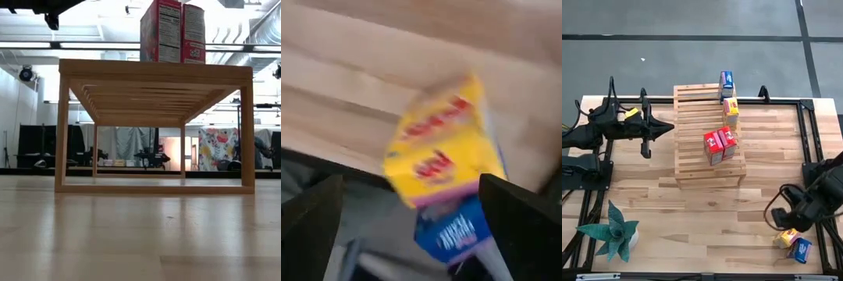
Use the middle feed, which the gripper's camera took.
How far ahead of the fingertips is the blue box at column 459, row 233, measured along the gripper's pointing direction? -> 5 cm.
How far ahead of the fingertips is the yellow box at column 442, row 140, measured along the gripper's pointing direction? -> 5 cm.
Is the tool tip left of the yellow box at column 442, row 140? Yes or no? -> Yes.
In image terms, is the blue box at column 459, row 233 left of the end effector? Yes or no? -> No.
